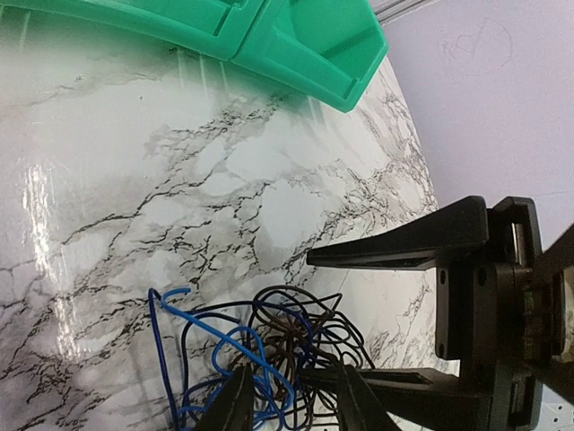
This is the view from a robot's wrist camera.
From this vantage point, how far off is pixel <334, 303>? 8.3 inches
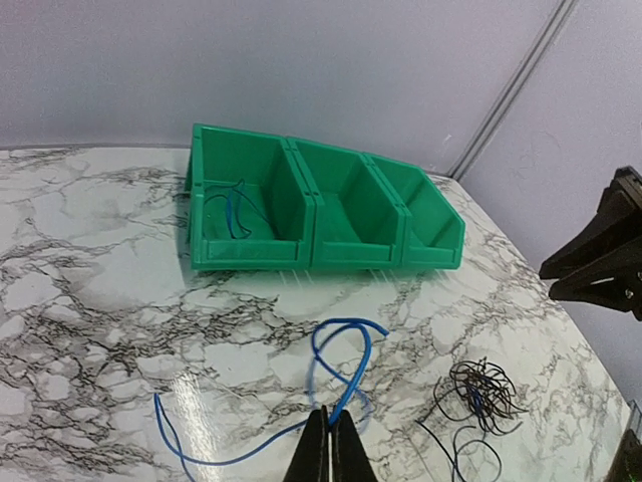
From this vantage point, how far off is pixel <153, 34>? 13.5 inches
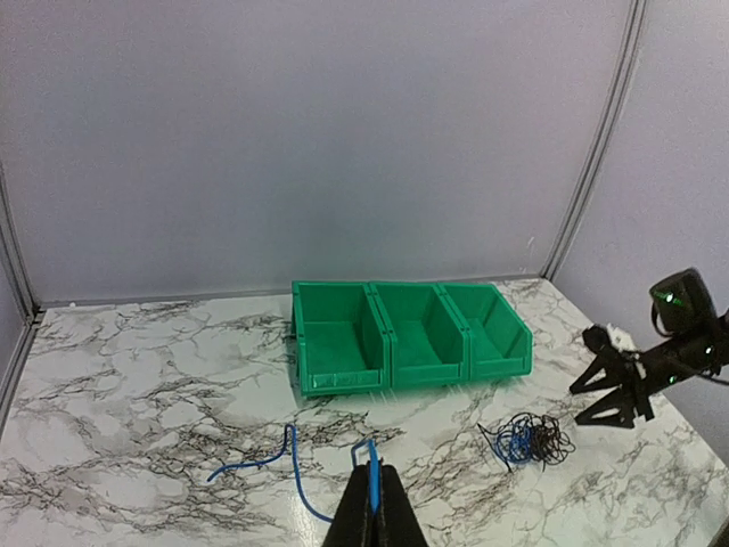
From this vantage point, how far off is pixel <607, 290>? 31.6 inches
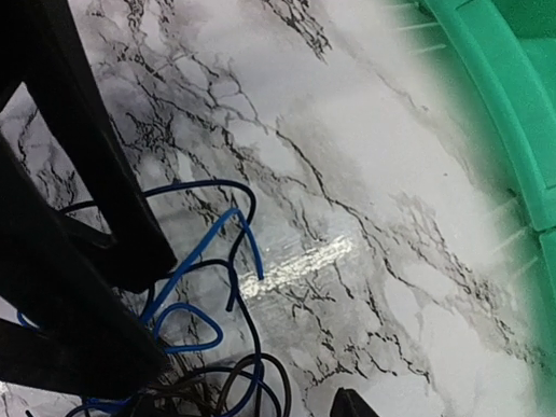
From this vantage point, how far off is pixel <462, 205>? 6.3 inches
